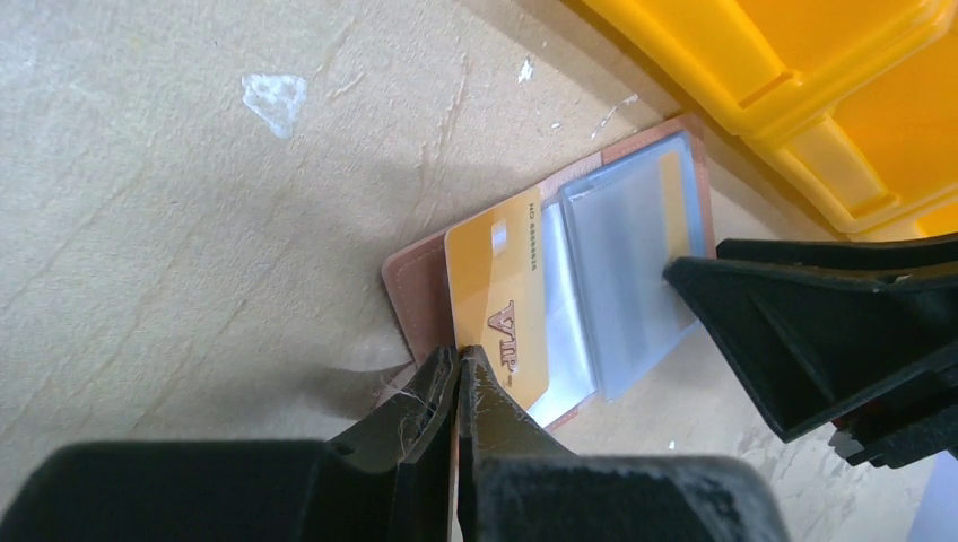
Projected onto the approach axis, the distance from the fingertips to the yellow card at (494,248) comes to 1.4 in.
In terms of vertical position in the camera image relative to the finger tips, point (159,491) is further down.
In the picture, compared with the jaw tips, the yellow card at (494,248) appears higher.
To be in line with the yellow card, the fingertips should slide 0.4 in right.
